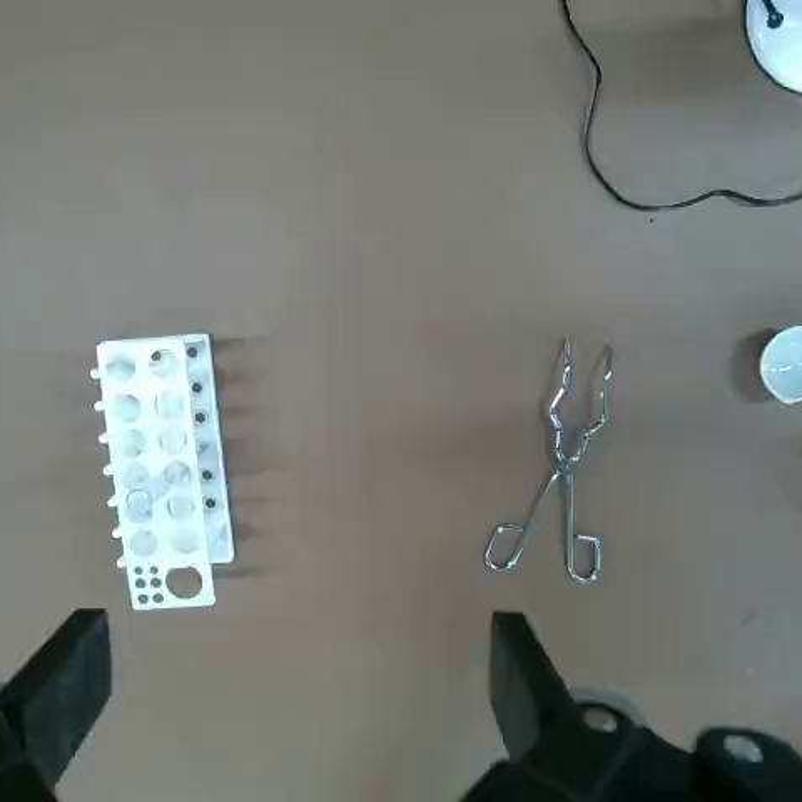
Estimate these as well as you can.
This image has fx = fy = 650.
Sideways move to line up with the white test-tube rack at x=161, y=472, please.
=> 14.0 cm left or so.
How far forward, along the gripper's axis, is the white test-tube rack at x=161, y=472 from the tips of the jaws?
=> Roughly 35.9 cm.
